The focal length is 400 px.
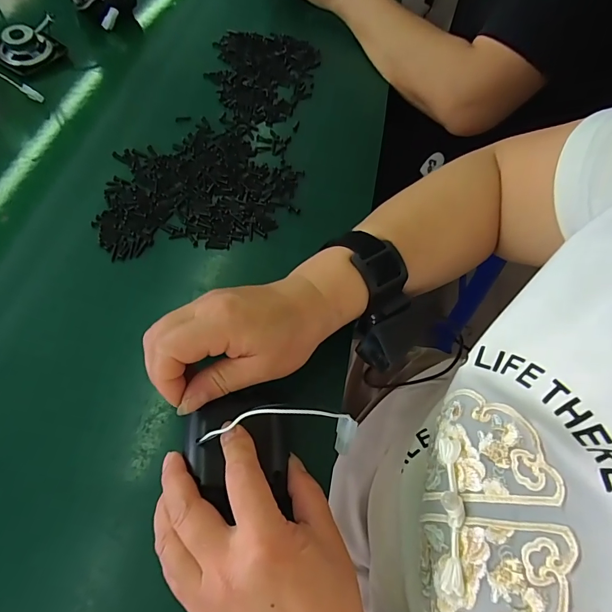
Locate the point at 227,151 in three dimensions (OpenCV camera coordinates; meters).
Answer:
(-0.080, -0.156, 0.409)

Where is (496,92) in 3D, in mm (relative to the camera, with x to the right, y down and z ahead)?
(204, -228, 442)

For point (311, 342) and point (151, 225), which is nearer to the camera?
point (311, 342)

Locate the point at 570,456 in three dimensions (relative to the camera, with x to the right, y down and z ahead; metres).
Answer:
(0.118, 0.068, 0.180)

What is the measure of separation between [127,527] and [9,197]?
1.010ft

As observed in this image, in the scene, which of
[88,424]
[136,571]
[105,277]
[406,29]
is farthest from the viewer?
[406,29]

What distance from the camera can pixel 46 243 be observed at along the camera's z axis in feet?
1.111

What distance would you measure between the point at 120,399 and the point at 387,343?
19.4 cm

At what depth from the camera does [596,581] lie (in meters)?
0.163

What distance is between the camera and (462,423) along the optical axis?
0.235m

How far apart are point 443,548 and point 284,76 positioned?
0.504 metres

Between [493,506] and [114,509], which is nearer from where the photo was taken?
[493,506]

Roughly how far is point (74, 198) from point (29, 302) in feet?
0.361

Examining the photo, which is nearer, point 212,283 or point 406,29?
point 212,283

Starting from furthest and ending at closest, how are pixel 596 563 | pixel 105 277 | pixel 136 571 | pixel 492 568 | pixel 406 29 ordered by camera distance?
pixel 406 29, pixel 105 277, pixel 136 571, pixel 492 568, pixel 596 563

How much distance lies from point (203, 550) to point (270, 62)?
516 mm

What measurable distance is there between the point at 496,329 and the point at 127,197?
0.326 m

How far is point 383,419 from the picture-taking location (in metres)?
0.415

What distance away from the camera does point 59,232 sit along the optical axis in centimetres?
34.5

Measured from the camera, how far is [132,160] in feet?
1.285

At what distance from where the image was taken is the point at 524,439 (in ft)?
0.660

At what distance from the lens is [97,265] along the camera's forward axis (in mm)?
332

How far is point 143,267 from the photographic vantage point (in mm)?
334
